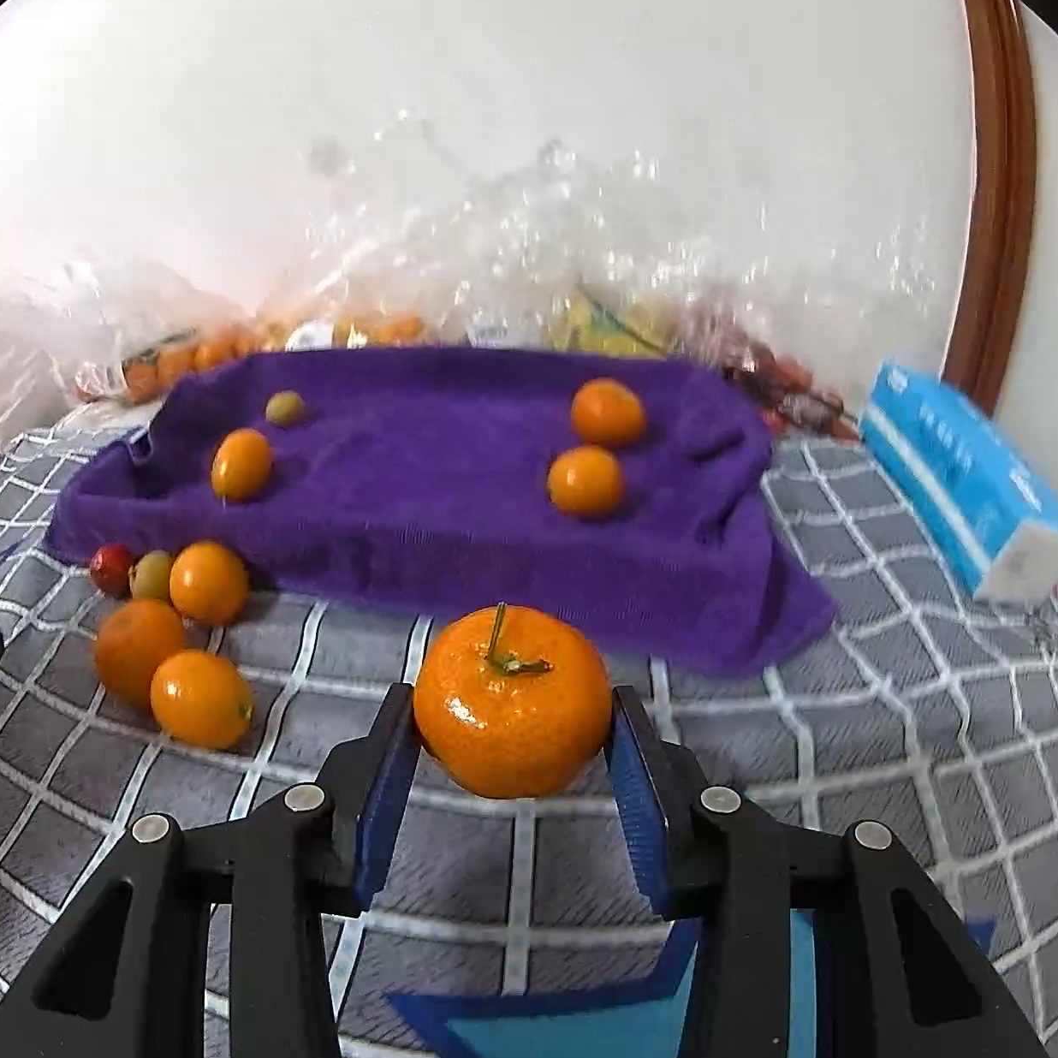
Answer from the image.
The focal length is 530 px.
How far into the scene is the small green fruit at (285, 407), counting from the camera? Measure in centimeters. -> 30.8
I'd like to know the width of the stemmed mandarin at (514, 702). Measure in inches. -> 1.6
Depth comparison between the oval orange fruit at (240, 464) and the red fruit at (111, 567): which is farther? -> oval orange fruit
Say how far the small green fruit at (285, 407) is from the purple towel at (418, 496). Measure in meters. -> 0.133
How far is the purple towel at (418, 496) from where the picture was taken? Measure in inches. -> 9.9
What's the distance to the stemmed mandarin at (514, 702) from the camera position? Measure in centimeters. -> 10.0
